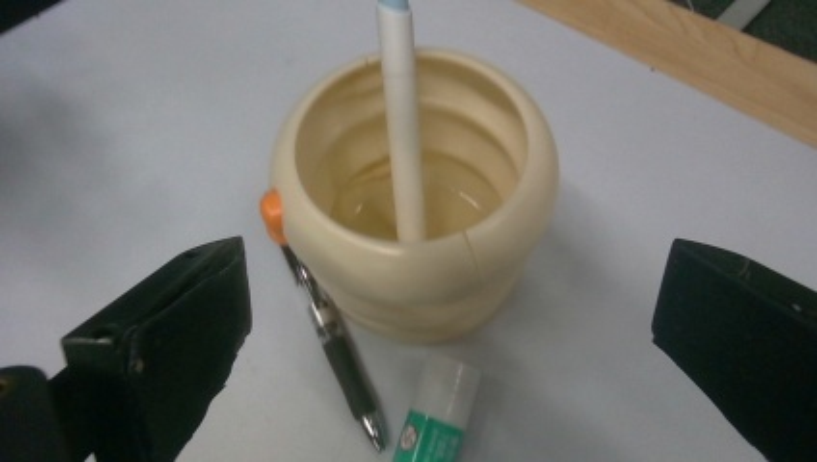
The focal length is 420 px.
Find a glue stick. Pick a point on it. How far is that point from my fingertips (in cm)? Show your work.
Where the fingertips would meet: pixel (441, 255), depth ~ 11.2 cm
Glue stick: pixel (436, 424), depth ~ 17.0 cm
Ahead = object depth - fingertip depth = 17.0 - 11.2 = 5.8 cm
Right of the fingertips ~ 0.3 cm
Down from the fingertips ~ 7.2 cm
Distance = sqrt(ahead**2 + right**2 + down**2) = sqrt(5.8**2 + 0.3**2 + 7.2**2) = 9.3 cm
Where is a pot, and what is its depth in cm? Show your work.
Position in the image: (309, 145)
Edge pixels: (285, 125), (530, 247)
Apparent span = sqrt((530 - 285)**2 + (247 - 125)**2) = 274 px
Real span ~ 9.3 cm
Distance = focal length * real span / apparent span = 420 * 9.3 / 274 = 14.3 cm
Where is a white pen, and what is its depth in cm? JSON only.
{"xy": [405, 124], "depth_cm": 15.5}
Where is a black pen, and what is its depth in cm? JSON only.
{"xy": [340, 353], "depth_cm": 19.9}
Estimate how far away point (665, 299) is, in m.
0.085
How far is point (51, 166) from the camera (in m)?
0.269
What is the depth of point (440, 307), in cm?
13.8
